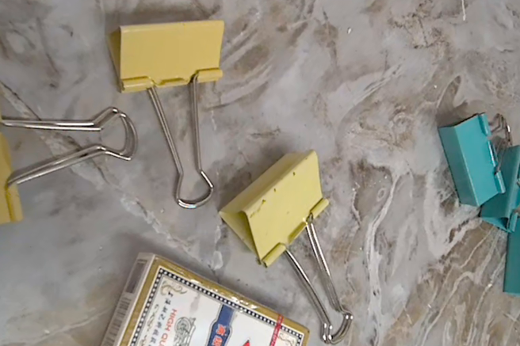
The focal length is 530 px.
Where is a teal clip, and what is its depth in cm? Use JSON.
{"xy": [464, 139], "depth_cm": 32.6}
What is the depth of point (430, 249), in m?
0.334
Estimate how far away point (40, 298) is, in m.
0.215
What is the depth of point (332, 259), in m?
0.293
